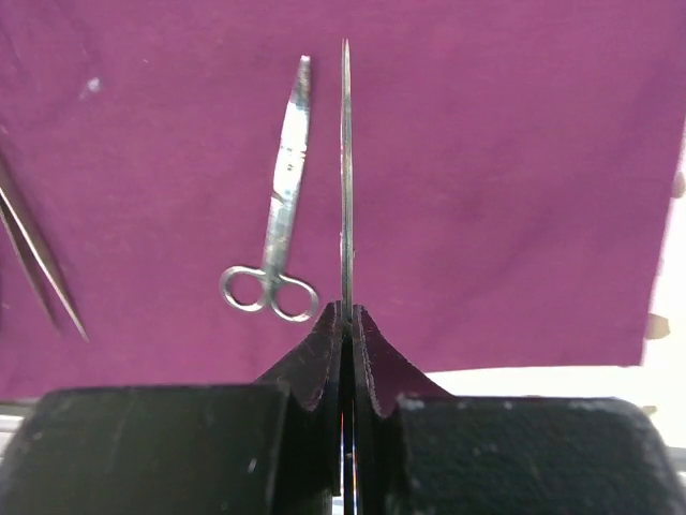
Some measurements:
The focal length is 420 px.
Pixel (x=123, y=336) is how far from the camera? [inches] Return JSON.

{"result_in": 10.0}

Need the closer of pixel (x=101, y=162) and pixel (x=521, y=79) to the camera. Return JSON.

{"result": "pixel (x=521, y=79)"}

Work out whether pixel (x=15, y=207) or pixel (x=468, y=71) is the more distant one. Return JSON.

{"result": "pixel (x=15, y=207)"}

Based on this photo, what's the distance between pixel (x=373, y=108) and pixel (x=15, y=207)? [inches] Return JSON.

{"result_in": 7.6}

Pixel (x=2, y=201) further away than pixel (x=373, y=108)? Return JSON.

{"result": true}

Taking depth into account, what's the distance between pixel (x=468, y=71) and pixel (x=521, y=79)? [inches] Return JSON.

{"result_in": 0.9}

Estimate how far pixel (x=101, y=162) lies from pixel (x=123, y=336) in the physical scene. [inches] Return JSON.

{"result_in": 4.2}

